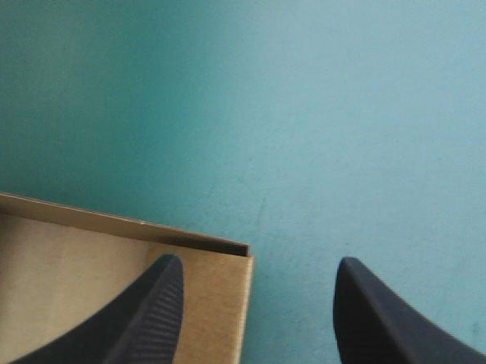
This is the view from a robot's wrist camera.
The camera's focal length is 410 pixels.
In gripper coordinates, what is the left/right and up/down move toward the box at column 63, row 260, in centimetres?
15.8 centimetres left and 10.9 centimetres down
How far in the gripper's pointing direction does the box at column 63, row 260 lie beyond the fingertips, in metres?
0.186 metres
